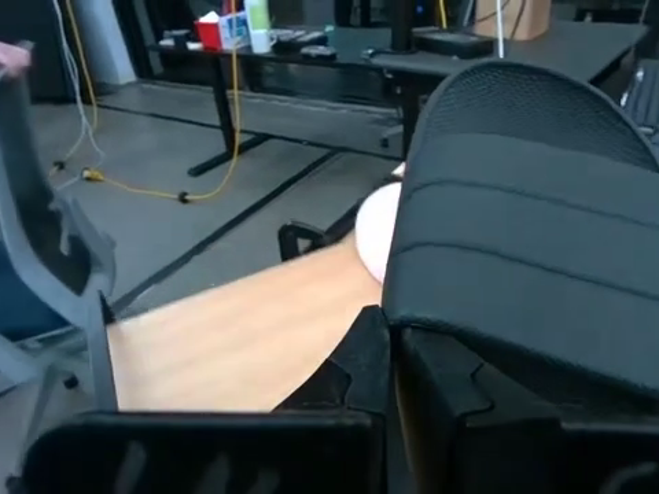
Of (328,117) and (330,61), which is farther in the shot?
(328,117)

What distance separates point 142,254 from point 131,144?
1.558 metres

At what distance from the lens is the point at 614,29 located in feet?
3.593

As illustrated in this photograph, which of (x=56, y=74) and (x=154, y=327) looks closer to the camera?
(x=154, y=327)

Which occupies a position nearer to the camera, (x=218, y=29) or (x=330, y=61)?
(x=330, y=61)

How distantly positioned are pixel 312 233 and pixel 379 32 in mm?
1899

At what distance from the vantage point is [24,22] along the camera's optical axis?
344.2 centimetres

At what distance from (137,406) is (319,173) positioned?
8.400 feet

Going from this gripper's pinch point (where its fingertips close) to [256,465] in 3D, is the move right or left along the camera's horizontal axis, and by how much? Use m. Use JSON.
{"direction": "left", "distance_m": 0.021}

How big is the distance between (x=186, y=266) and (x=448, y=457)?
2125 mm

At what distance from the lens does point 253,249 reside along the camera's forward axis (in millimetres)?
2155

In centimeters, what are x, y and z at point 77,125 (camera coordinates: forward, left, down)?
(374.7, 207.3, -100.1)

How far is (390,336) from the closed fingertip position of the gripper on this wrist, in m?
0.021

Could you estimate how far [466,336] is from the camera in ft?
0.322

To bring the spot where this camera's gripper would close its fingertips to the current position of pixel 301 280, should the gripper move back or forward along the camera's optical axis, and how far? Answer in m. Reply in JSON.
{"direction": "forward", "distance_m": 0.253}

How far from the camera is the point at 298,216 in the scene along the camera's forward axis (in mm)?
2372

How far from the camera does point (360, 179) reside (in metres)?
2.685

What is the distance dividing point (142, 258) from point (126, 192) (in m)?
0.759

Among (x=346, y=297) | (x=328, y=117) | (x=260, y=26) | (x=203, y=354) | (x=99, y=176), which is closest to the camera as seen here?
(x=203, y=354)

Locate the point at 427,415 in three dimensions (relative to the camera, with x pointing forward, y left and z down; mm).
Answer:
(72, -16, 28)

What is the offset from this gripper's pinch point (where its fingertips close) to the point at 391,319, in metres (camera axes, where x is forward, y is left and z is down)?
(-0.012, 0.002, -0.004)

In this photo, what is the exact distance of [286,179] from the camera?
108.20 inches

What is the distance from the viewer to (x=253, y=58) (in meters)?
2.202

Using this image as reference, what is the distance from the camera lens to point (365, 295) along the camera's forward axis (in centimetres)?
34.2

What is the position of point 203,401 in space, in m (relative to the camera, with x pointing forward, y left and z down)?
(0.274, 0.077, 0.095)

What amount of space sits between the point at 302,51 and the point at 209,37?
1.957 feet

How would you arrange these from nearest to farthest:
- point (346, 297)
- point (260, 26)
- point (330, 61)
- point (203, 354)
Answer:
point (203, 354), point (346, 297), point (330, 61), point (260, 26)
